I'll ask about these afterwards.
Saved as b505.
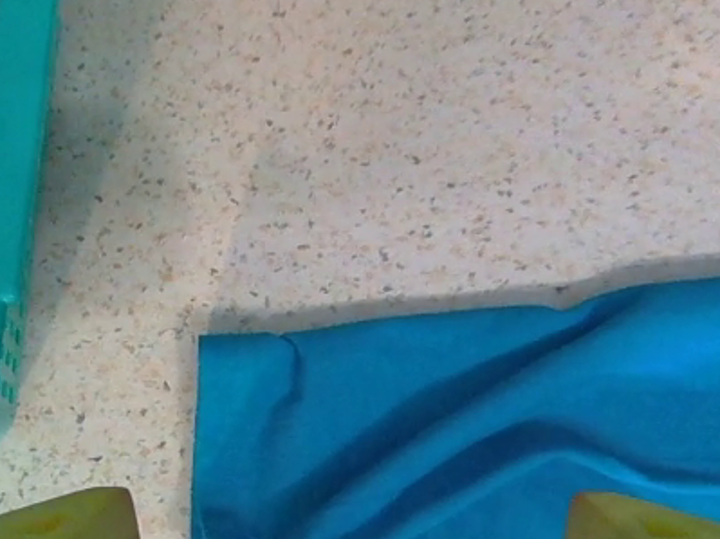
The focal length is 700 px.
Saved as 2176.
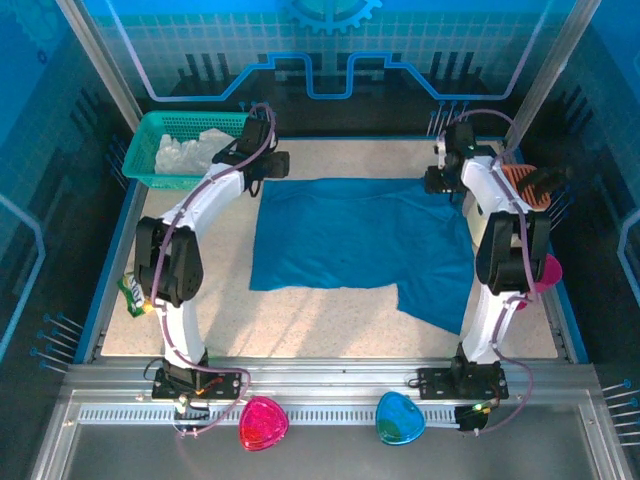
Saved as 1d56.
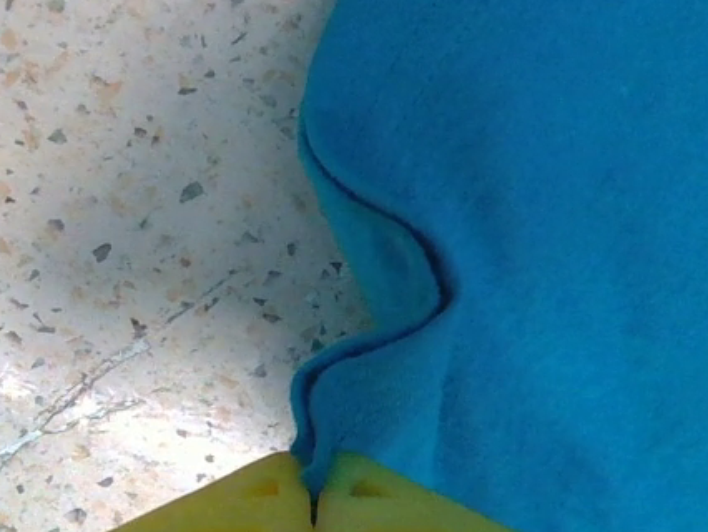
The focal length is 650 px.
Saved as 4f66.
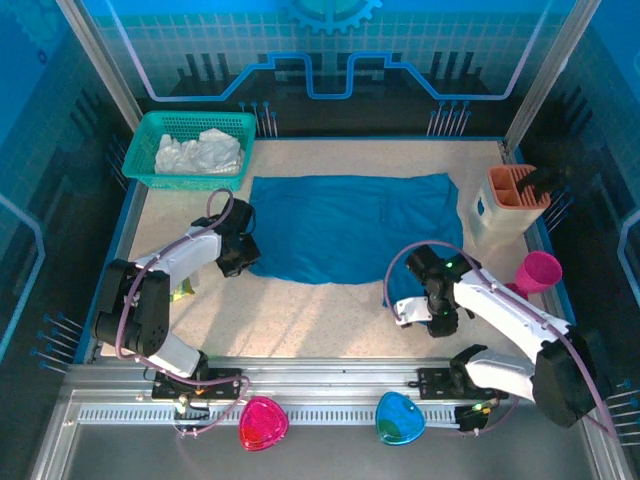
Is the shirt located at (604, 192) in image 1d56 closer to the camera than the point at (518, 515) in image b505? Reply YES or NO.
YES

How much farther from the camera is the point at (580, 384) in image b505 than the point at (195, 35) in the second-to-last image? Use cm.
16.1 centimetres

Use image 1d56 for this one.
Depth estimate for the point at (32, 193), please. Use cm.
Approximately 10.4 centimetres

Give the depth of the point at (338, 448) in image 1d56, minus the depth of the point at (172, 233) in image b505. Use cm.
-19.2 centimetres

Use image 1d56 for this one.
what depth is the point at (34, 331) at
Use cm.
Approximately 11.1 centimetres

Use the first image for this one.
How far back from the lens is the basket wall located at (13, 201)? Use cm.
Approximately 17.5 centimetres

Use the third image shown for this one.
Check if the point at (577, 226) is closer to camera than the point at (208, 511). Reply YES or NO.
NO

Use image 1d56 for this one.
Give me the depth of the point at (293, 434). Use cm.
Approximately 12.7 centimetres

